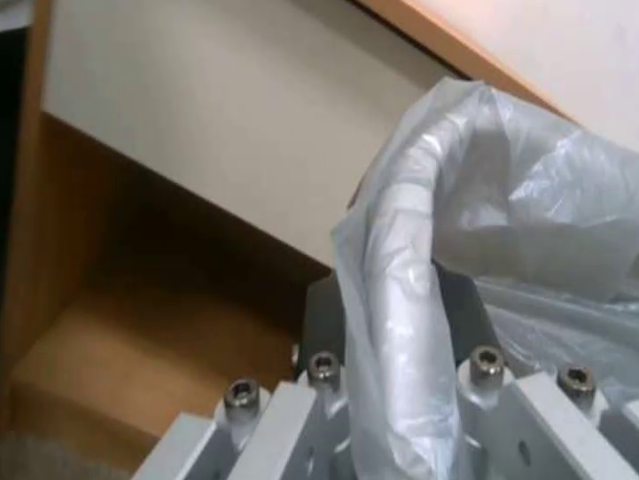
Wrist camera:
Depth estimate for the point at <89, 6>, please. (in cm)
30.3 cm or so.

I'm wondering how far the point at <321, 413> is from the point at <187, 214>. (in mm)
About 627 mm, straight-line.

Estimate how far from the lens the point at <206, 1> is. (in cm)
I'd estimate 29.6 cm.

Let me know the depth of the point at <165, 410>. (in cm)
Approximately 46.6 cm.

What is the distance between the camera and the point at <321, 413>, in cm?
It's about 9.3 cm away.

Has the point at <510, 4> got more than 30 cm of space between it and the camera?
yes

